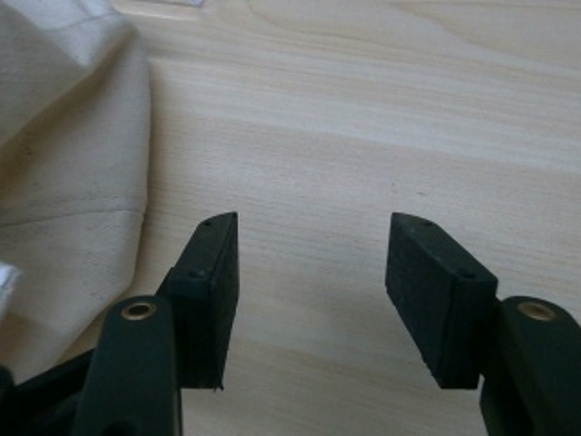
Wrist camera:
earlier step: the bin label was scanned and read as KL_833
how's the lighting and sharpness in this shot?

the light is soft and a bit dim, and the image looks slightly soft and grainy.

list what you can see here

two black gripper fingers, beige fabric, light wood surface

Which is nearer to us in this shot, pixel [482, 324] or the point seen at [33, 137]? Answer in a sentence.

Out of pixel [482, 324] and the point seen at [33, 137], closest to the camera is pixel [482, 324].

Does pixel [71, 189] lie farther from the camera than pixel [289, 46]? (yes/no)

No.

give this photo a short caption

open black gripper over a wooden surface

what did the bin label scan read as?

KL_833

